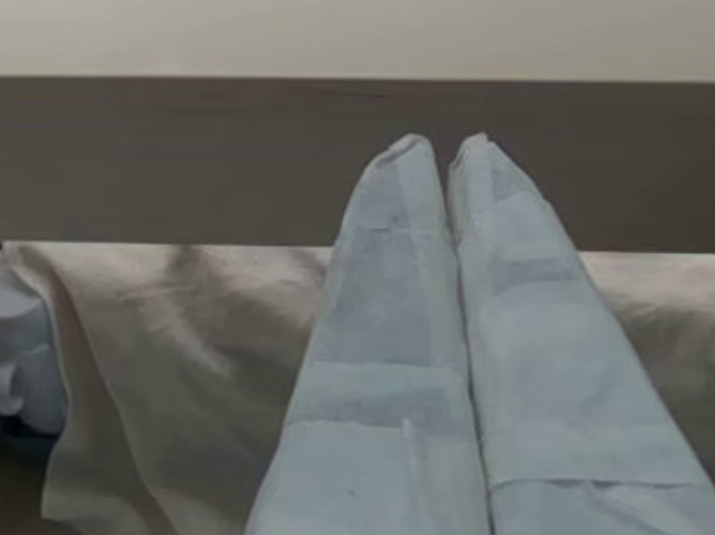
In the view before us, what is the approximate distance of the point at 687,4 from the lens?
0.38 meters

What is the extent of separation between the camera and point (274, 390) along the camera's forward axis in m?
0.74

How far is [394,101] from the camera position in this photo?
14.65 inches

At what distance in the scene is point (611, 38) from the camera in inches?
14.66

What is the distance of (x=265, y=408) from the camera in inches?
29.55

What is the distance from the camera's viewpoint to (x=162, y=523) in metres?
0.79

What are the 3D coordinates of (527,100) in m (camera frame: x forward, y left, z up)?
(0.369, -0.054, 0.054)

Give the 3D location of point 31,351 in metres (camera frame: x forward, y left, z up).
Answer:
(0.721, 0.206, -0.053)

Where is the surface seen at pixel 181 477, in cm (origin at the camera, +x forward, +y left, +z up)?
(78.0, 12.0, -14.2)

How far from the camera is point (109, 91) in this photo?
377 millimetres

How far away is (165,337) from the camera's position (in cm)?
72.6

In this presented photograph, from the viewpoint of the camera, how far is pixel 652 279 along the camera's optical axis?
694 mm
